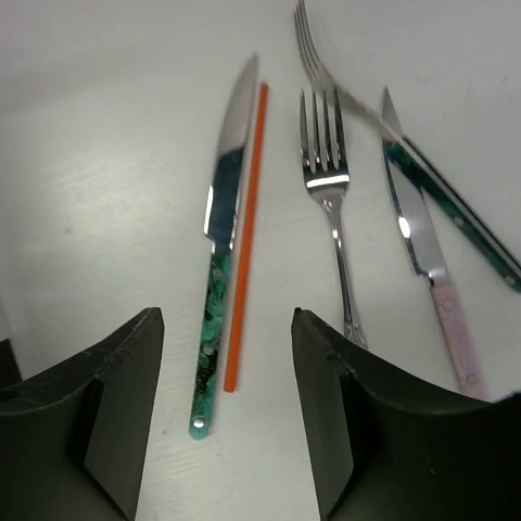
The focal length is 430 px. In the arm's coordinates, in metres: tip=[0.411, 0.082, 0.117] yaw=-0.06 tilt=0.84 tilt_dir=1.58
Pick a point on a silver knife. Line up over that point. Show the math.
Silver knife: pixel (223, 198)
Where the gripper would land: (241, 289)
Gap right in the image: about -0.011 m
Gap up in the image: about 0.054 m
Image right, in the arm's axes = (cos(yaw), sin(yaw)) = (cos(-0.06), sin(-0.06)) = (0.998, -0.060)
Image up, in the arm's axes = (-sin(yaw), cos(yaw)) = (0.060, 0.998)
Move = gap right * image right + gap up * image up = -0.011 * (0.998, -0.060) + 0.054 * (0.060, 0.998) = (-0.008, 0.055) m
Target = tip + move = (0.411, 0.082) + (-0.008, 0.055) = (0.403, 0.137) m
Length of the move = sqrt((-0.008)^2 + 0.055^2) = 0.056 m
Lined up to begin with (within 0.02 m)? 0.056 >= 0.02, so no
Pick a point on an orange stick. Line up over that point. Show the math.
Orange stick: pixel (244, 259)
Where the gripper would land: (241, 289)
Gap right in the image: about 0.002 m
Gap up in the image: about 0.017 m
Image right, in the arm's axes = (cos(yaw), sin(yaw)) = (cos(-0.06), sin(-0.06)) = (0.998, -0.060)
Image up, in the arm's axes = (-sin(yaw), cos(yaw)) = (0.060, 0.998)
Move = gap right * image right + gap up * image up = 0.002 * (0.998, -0.060) + 0.017 * (0.060, 0.998) = (0.003, 0.017) m
Target = tip + move = (0.411, 0.082) + (0.003, 0.017) = (0.414, 0.099) m
Length of the move = sqrt(0.003^2 + 0.017^2) = 0.017 m
Lined up to begin with (within 0.02 m)? 0.017 < 0.02, so yes
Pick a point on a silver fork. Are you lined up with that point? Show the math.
Silver fork: pixel (327, 181)
Where the gripper would land: (241, 289)
Gap right in the image: about 0.050 m
Gap up in the image: about 0.063 m
Image right, in the arm's axes = (cos(yaw), sin(yaw)) = (cos(-0.06), sin(-0.06)) = (0.998, -0.060)
Image up, in the arm's axes = (-sin(yaw), cos(yaw)) = (0.060, 0.998)
Move = gap right * image right + gap up * image up = 0.050 * (0.998, -0.060) + 0.063 * (0.060, 0.998) = (0.054, 0.060) m
Target = tip + move = (0.411, 0.082) + (0.054, 0.060) = (0.465, 0.142) m
Length of the move = sqrt(0.054^2 + 0.060^2) = 0.081 m
Lined up (within 0.02 m)? 0.081 >= 0.02, so no
